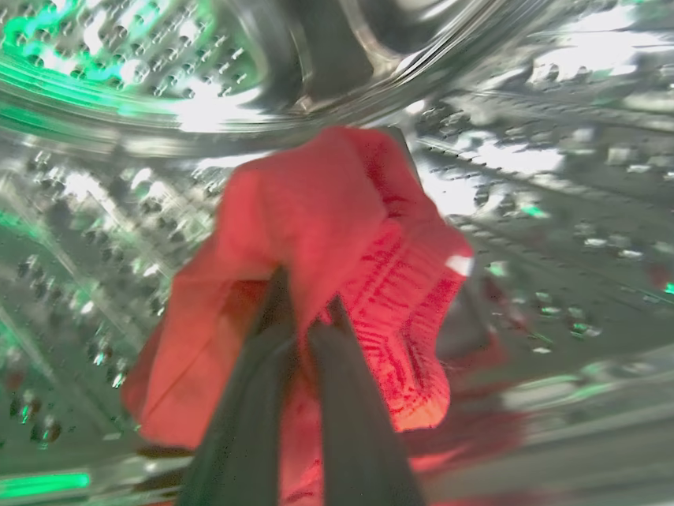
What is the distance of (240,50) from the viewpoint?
29.9 centimetres

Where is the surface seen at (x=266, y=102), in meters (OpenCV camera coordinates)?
(-0.062, -0.131, 0.336)

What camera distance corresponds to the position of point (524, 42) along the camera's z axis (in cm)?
29.9

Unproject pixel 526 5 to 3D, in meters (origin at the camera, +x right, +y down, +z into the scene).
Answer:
(0.138, -0.180, 0.287)

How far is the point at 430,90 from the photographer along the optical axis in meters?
0.34

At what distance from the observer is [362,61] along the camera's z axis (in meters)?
0.32

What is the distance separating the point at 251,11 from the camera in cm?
27.7

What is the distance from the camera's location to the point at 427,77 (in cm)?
33.3

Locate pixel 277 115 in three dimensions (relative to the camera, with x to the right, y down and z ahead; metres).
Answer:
(-0.054, -0.123, 0.346)

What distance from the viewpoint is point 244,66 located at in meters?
0.31

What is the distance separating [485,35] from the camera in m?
0.31

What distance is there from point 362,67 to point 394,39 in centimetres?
3.3

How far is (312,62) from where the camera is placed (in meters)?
0.32
